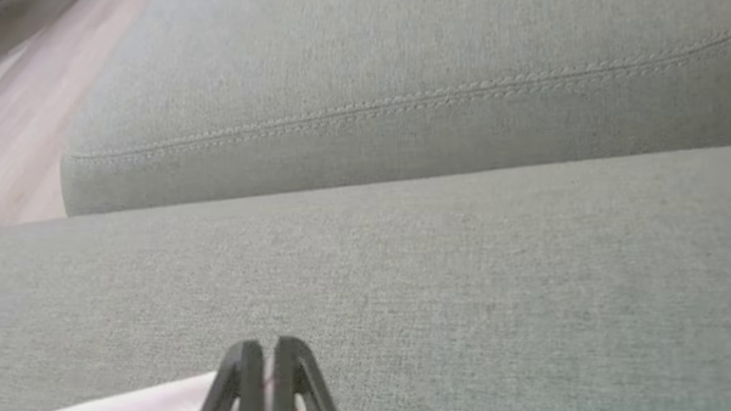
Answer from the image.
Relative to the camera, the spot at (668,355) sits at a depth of 18.4 centimetres.
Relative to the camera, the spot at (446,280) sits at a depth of 23.0 centimetres.
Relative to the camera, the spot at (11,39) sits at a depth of 197.8 centimetres.
